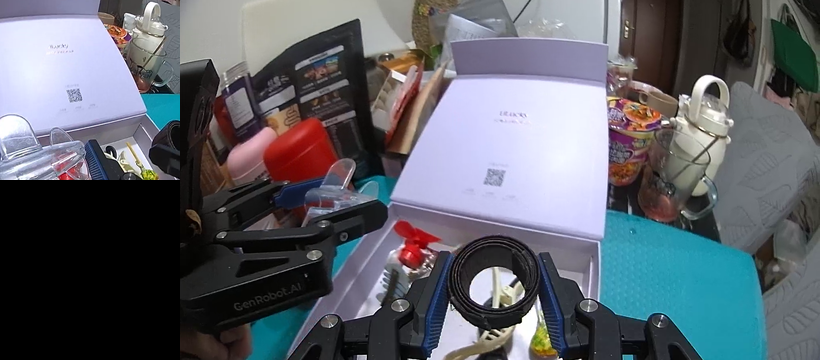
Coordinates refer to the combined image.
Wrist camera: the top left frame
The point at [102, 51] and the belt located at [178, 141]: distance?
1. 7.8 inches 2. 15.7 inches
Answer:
1
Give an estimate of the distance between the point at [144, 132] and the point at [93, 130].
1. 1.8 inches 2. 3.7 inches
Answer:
2
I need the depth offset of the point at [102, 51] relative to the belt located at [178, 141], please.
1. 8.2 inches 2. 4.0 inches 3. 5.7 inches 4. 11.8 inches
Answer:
3
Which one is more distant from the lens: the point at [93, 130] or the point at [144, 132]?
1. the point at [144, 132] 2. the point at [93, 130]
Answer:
1
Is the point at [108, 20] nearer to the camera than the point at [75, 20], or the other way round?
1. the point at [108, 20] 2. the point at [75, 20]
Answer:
2
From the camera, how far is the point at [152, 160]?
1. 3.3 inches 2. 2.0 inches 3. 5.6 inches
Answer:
3
